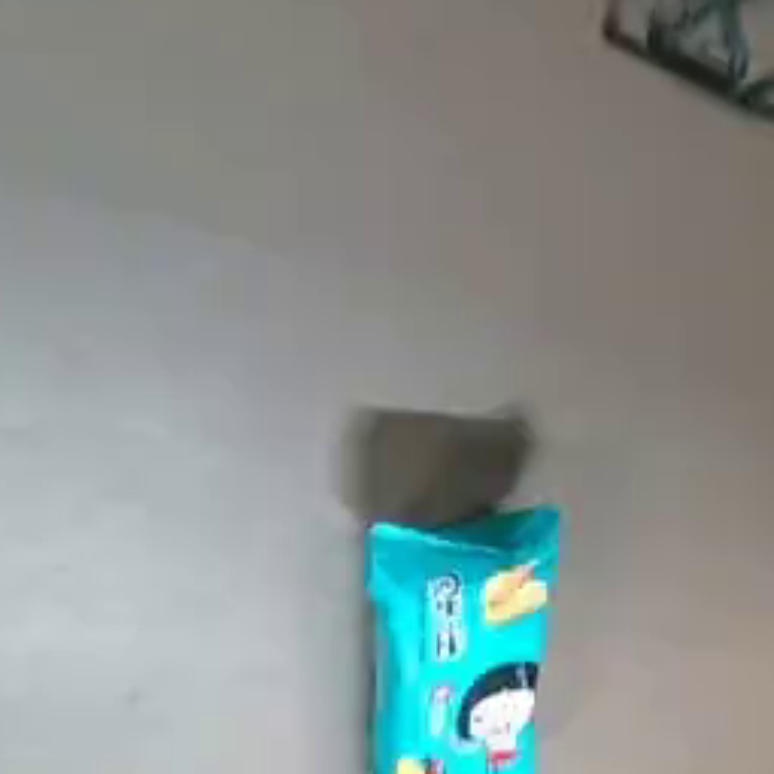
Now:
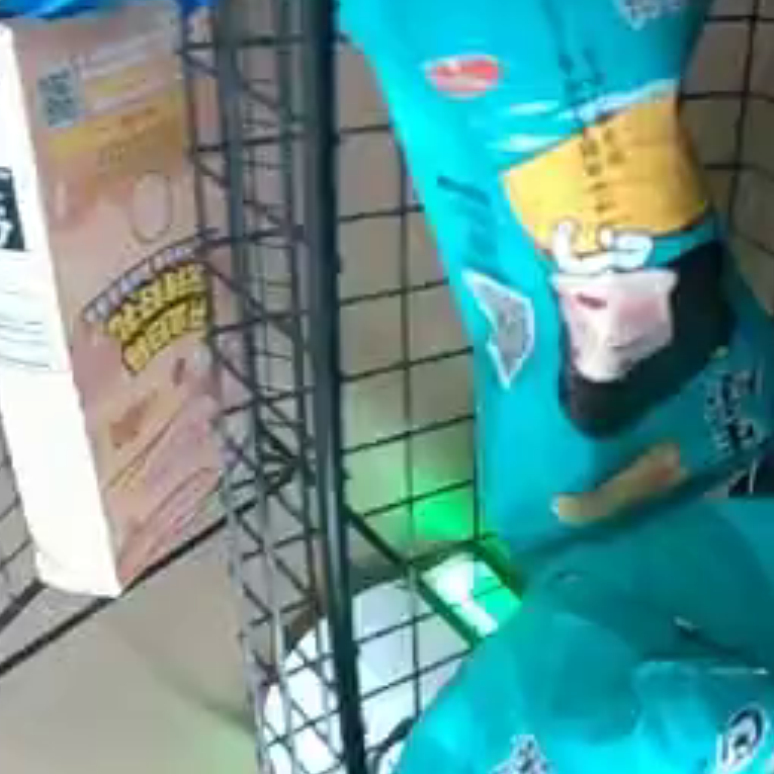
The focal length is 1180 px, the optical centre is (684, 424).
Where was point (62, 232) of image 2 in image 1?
out of view
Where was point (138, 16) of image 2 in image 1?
out of view
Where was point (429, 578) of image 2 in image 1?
out of view
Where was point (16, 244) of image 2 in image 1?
out of view
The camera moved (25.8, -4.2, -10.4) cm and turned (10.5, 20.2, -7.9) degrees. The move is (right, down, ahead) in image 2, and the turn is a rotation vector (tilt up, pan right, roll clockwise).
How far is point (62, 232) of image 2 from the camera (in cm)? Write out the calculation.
Same point in image 1: out of view, so can't triangulate
Depth ≈ 28.1 cm
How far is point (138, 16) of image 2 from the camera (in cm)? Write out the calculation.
Same point in image 1: out of view, so can't triangulate
Depth ≈ 29.5 cm
